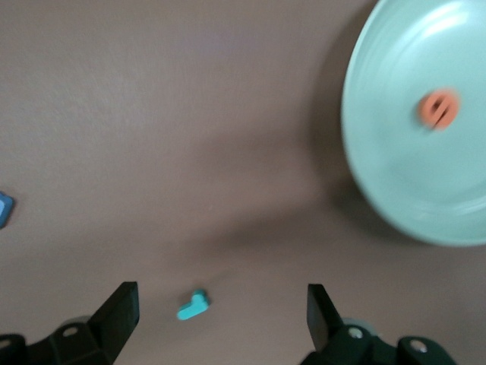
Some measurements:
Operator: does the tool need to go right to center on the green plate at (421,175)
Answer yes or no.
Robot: Yes.
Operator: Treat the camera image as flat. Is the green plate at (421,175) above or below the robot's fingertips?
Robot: Above.
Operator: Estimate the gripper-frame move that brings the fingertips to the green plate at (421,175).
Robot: Right by 144 mm, up by 59 mm and forward by 62 mm.
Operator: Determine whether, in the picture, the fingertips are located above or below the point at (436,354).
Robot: Above.
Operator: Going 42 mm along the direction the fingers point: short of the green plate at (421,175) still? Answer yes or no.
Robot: Yes.
